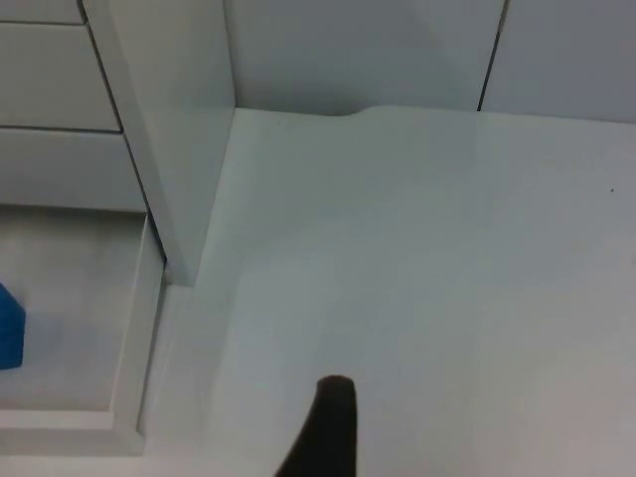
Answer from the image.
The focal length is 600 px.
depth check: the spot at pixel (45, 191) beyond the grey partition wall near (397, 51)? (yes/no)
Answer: No
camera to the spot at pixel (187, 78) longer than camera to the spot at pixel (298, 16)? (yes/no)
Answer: No
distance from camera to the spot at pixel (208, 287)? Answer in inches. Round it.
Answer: Somewhere near 21 in.
